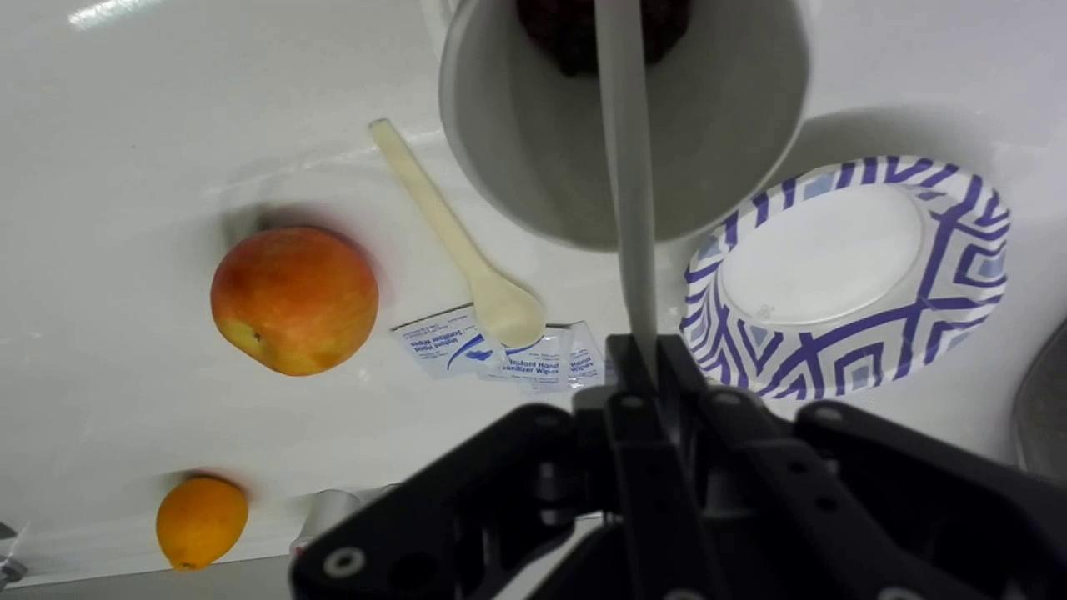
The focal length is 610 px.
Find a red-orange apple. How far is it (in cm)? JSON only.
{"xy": [294, 286], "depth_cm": 27.5}
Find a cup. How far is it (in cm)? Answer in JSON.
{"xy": [728, 82], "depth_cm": 18.3}
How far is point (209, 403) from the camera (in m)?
0.41
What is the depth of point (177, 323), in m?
0.36
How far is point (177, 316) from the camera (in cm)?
35.5
